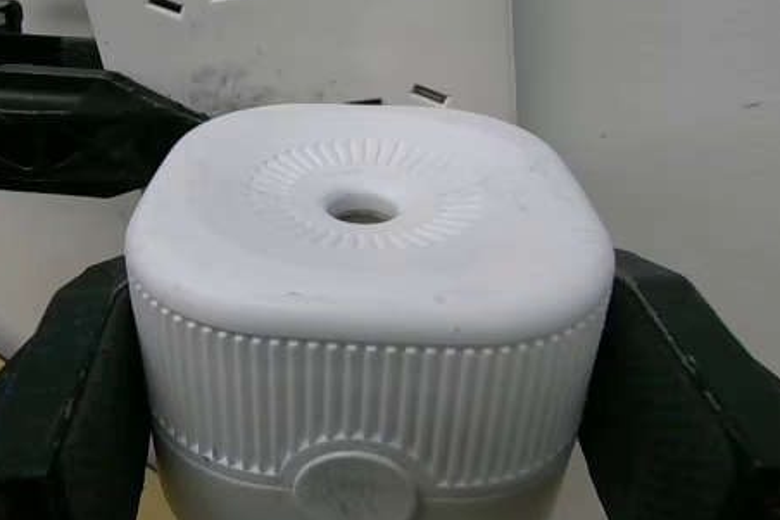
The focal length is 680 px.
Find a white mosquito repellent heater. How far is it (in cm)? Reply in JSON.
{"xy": [364, 299], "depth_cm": 6.5}
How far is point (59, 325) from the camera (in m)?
0.074
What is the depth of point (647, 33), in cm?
15.5
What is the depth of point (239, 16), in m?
0.132
